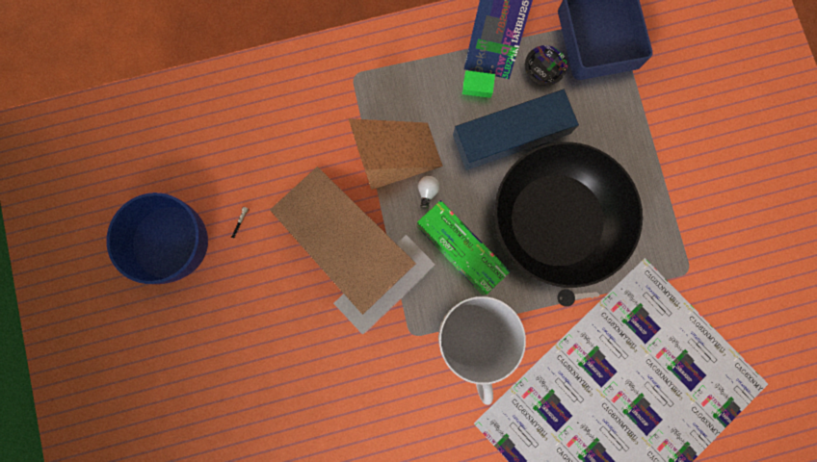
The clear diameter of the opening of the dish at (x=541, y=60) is 4.6 cm.
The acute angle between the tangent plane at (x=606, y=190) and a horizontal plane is 47°.
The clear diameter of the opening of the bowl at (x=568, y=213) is 16.8 cm.
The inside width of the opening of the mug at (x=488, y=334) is 8.6 cm.
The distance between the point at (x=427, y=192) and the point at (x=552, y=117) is 17.9 cm.
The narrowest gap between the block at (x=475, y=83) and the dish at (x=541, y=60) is 4.1 cm.
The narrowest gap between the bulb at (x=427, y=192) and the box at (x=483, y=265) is 0.5 cm.
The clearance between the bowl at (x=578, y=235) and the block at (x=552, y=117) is 1.5 cm.
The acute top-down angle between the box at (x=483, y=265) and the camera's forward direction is 44°.
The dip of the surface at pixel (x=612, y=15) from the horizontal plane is 0°.
